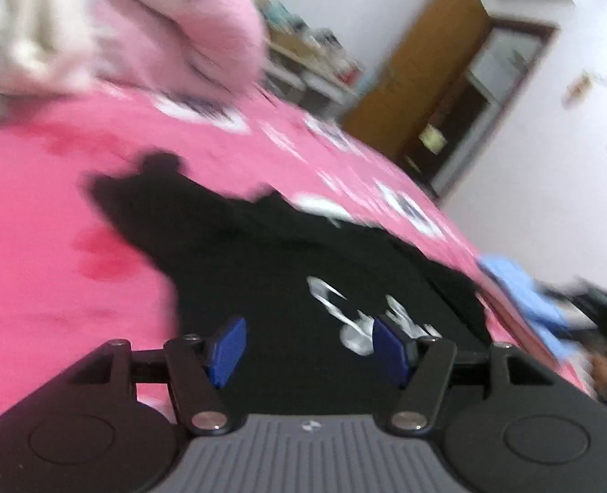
[INFO] point <150, 114> camera depth: 46 cm
[INFO] est. distance the pink floral bedspread at <26, 259> to the black garment at <262, 250>: 21 cm
[INFO] camera range to the black garment at <262, 250>: 32 cm
[INFO] spatial distance the wooden door at <425, 69> to point <478, 241>: 138 cm
